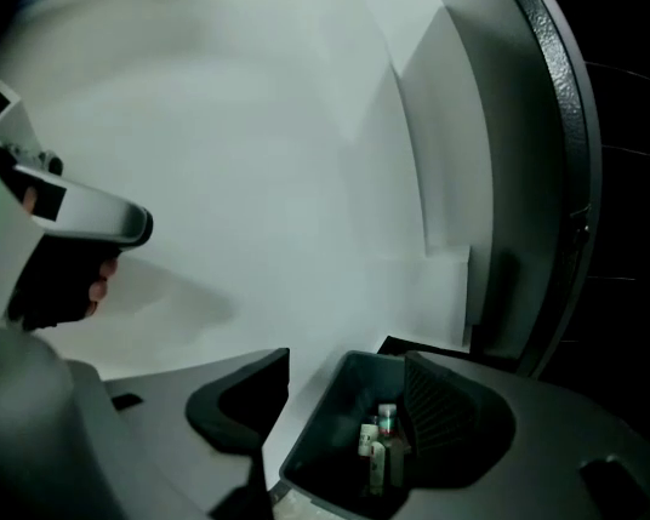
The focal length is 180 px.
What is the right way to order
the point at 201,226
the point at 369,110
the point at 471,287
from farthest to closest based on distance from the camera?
the point at 471,287 → the point at 369,110 → the point at 201,226

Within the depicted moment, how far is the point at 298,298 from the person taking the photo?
0.348 meters

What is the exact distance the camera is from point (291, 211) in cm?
33.3

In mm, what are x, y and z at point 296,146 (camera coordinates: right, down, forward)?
(-59, -224, 329)

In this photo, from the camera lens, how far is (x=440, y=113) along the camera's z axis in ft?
1.022

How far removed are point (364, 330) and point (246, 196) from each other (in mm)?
439

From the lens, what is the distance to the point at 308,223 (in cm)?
35.9

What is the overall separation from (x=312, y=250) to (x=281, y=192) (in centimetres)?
12.5

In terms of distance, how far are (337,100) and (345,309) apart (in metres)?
0.532

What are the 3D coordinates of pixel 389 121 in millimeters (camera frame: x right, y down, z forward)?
(138, -312, 339)

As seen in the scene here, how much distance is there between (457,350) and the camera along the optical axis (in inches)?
16.42

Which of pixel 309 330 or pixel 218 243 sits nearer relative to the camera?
pixel 218 243

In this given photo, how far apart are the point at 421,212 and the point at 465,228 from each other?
13.8 cm

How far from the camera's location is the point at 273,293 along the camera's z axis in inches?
12.32

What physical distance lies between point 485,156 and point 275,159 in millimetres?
448

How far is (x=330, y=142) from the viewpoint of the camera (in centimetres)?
38.8

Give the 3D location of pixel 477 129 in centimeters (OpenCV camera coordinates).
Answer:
(33.0, -30.0, 27.6)

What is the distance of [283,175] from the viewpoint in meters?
0.316

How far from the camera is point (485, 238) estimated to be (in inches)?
14.10

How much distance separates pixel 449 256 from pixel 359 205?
264 millimetres

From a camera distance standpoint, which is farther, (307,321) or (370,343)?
(370,343)

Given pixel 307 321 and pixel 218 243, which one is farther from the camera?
pixel 307 321

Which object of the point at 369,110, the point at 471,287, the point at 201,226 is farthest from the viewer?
the point at 471,287
